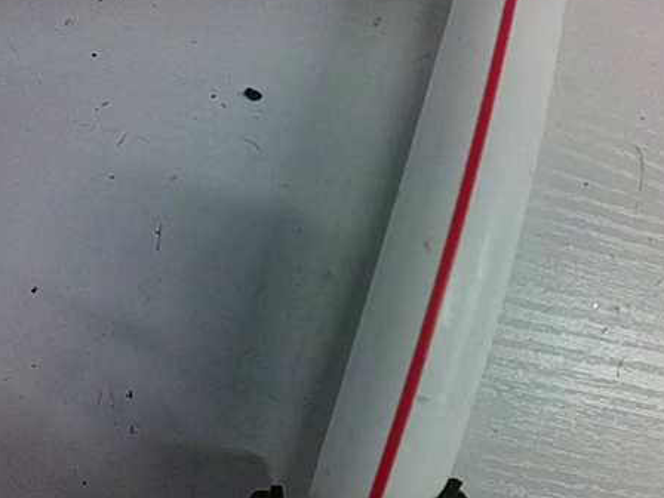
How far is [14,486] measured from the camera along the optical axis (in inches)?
4.56

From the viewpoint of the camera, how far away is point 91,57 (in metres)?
0.131

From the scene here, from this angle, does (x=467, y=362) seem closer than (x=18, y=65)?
Yes

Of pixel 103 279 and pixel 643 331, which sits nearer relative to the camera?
pixel 643 331

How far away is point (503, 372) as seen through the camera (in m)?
0.100

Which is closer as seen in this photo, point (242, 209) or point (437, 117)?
point (437, 117)

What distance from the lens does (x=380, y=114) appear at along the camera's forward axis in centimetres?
11.3

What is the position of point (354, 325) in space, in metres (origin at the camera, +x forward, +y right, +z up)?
(0.106, 0.005, -0.016)

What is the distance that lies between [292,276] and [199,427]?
0.041m

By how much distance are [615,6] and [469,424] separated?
0.111 meters

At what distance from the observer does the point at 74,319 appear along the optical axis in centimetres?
11.9

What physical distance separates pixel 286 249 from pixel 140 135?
51 mm

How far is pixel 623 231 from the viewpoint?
10.0 centimetres

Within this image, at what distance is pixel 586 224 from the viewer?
0.333 ft

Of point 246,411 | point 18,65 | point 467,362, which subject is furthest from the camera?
point 18,65

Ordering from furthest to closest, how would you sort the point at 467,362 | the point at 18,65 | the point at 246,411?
1. the point at 18,65
2. the point at 246,411
3. the point at 467,362

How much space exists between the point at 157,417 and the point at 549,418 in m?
0.089

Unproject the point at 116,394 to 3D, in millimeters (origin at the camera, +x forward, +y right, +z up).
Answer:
(114, -54, -36)

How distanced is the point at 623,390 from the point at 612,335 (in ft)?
0.042

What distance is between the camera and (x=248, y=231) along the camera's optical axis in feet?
0.373

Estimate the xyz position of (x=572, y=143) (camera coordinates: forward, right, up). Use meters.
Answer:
(0.104, 0.055, 0.024)

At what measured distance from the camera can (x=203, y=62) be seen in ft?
0.404
